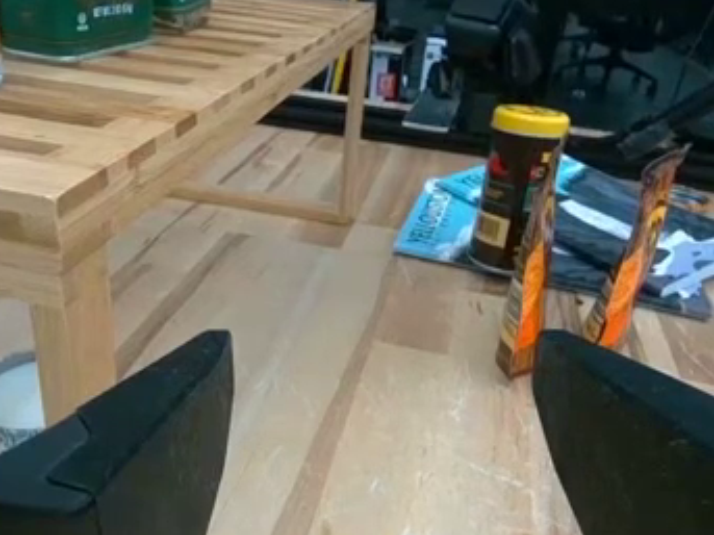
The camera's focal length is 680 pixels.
The surface at (473, 486) and the surface at (361, 329): which of them is farther from the lens?
surface at (361, 329)
The surface at (42, 513) and the surface at (498, 142): which of them is farther from the lens?
surface at (498, 142)
Guess how far the surface at (400, 307) is from the lens. Answer in mm. A rough figure will do. Leave out the unit.
452
Does the gap between the lens and the surface at (238, 338) exceed 500 mm?
No
